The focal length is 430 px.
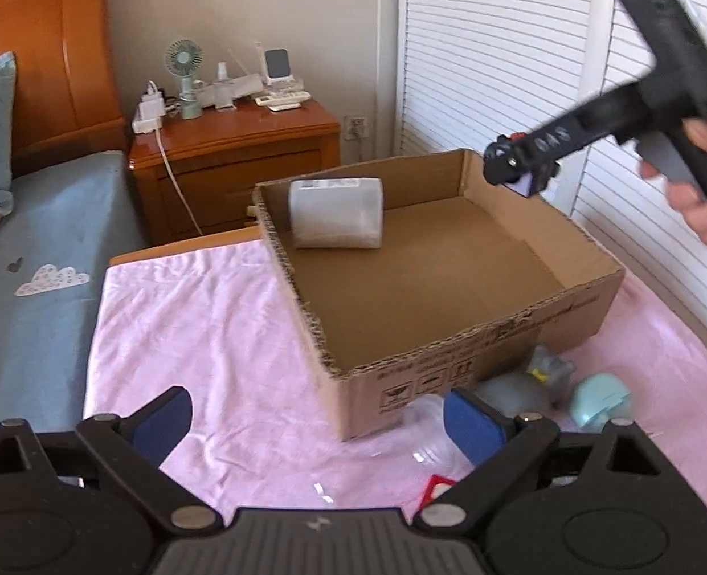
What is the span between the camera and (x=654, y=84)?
5.55 inches

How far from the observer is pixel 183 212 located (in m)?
0.890

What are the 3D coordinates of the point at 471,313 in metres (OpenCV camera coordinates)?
(0.098, 0.021, 0.343)

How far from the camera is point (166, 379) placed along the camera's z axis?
30.4 cm

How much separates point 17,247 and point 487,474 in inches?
31.45

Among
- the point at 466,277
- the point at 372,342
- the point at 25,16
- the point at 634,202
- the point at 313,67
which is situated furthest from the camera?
the point at 313,67

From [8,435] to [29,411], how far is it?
1.337 feet

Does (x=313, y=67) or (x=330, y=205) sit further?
(x=313, y=67)

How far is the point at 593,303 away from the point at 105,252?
665mm

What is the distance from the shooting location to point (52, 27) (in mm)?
672

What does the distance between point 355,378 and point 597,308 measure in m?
0.214

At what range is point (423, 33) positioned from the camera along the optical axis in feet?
3.430

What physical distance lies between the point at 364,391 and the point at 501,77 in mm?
849

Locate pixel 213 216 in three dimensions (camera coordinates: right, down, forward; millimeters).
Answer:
(-318, -164, 929)

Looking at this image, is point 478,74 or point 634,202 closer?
point 634,202

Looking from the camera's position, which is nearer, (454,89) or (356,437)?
(356,437)

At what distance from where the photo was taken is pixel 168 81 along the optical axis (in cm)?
97.9

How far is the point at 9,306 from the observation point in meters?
0.468

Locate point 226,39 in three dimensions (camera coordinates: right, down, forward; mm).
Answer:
(-343, -702, 1010)

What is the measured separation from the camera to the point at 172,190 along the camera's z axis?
84.5 centimetres

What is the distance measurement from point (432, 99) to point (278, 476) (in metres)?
1.130

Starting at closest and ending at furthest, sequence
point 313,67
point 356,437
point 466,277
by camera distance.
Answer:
point 356,437 → point 466,277 → point 313,67

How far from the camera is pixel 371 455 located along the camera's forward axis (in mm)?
264
